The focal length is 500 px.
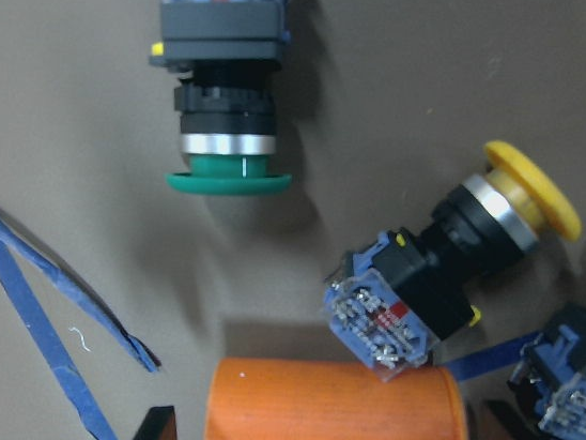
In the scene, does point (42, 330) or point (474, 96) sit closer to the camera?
point (474, 96)

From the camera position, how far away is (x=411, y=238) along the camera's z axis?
15.6cm

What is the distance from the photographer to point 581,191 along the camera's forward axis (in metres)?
0.171

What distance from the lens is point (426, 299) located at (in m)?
0.149

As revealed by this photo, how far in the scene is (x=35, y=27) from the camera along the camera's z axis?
165mm

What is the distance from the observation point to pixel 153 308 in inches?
7.32

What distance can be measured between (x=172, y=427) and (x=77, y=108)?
0.361 feet

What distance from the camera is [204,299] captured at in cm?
18.5

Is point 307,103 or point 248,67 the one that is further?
point 307,103

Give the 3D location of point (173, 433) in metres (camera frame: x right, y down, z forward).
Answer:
(-0.034, 0.061, 0.141)

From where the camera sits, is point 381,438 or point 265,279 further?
point 265,279

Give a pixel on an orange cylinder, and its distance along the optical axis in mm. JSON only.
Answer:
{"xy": [337, 427], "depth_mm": 150}

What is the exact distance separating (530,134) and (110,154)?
144 millimetres

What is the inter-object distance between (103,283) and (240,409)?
7.2 centimetres

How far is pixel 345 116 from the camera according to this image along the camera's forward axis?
6.64 inches

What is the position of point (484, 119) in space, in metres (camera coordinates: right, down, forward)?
(0.064, -0.033, 0.167)

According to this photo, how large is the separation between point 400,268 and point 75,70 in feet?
0.412

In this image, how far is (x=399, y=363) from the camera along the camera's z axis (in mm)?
157
